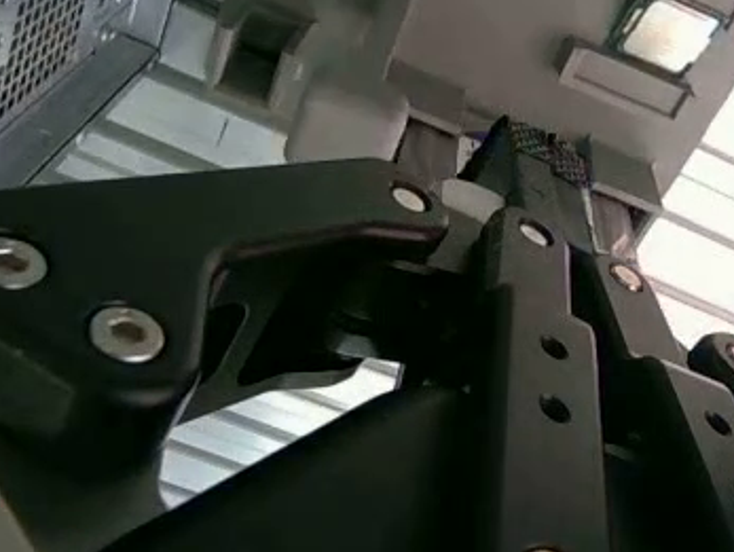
> Range to point (593,98) in millimetres? Tell me briefly.
The depth is 357 mm.
> How far into the scene is point (652,49), counting from the camera in millimetres? Tell me briefly.
334 mm.
> what's the real distance point (652,49) to point (534,256)
(in millimetres) Tell me briefly.
Roughly 250 mm.
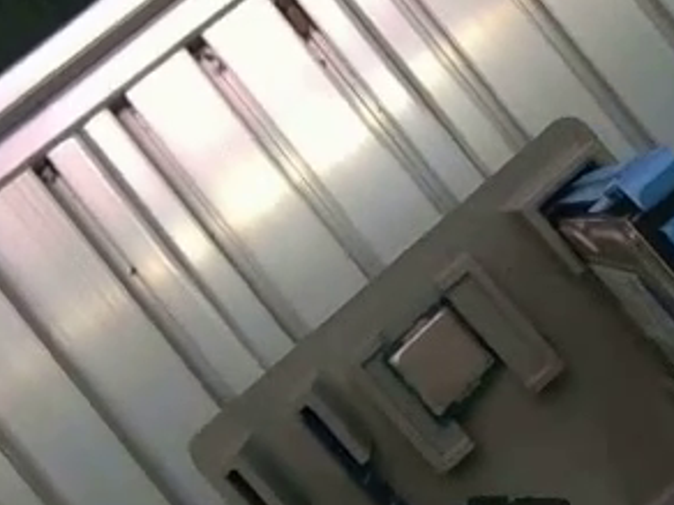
> Range to point (594,386) in millimetres? Tell me briefly.
The depth is 362 mm.
> How far into the scene is point (495,54), counting from the camera in millimetres? Tell me briefly.
371 mm.
> what's the real distance point (594,386) to point (543,291)
(in millimetres) Tell me briefly.
Roughly 43 mm.
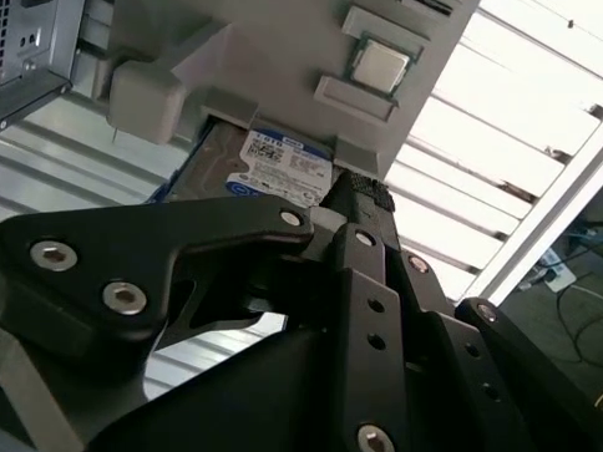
> Range to point (189,131) in millimetres? Tell me briefly.
The depth is 373 mm.
> How far into the scene is point (333,384), counting from the camera in millimetres? Tell me briefly.
74 mm.
> what's the real distance point (557,362) to point (576,146)
(in millimetres) Tell me briefly.
Roughly 1449 mm.
